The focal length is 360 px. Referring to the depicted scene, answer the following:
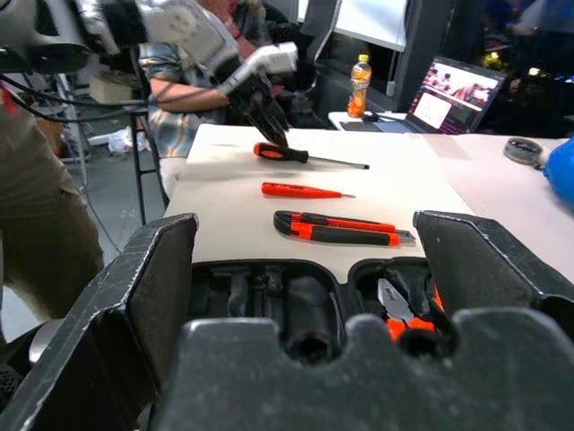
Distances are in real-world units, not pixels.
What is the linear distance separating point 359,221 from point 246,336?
13.68 inches

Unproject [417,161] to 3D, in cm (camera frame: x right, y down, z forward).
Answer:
(22.1, -8.4, 57.6)

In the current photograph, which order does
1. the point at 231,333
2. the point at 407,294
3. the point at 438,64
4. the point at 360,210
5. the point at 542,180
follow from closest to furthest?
the point at 231,333 < the point at 407,294 < the point at 360,210 < the point at 542,180 < the point at 438,64

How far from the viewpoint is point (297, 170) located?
1.699ft

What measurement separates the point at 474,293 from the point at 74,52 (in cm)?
39.2

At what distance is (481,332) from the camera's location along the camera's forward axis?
0.154 ft

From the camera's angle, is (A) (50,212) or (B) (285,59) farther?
(A) (50,212)

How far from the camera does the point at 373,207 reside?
17.33 inches

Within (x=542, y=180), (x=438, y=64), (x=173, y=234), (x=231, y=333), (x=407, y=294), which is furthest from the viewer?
(x=438, y=64)

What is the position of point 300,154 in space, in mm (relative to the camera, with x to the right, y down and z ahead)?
(27, -86, 530)

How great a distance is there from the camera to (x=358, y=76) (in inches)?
41.75

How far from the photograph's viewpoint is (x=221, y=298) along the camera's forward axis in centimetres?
28.7

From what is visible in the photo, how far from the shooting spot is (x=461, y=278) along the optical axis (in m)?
0.079

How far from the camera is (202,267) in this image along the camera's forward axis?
0.293 meters

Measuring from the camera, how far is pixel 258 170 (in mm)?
509

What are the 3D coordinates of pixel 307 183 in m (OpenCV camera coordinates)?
(0.035, -0.040, 0.483)

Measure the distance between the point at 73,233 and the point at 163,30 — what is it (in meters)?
0.482

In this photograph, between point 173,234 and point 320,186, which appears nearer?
point 173,234

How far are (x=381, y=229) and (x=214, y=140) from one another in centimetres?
34.0

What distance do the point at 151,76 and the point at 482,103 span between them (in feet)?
2.697

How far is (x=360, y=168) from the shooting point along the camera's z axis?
539 mm

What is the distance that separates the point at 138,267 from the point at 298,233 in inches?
12.18

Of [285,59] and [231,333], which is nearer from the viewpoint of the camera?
[231,333]
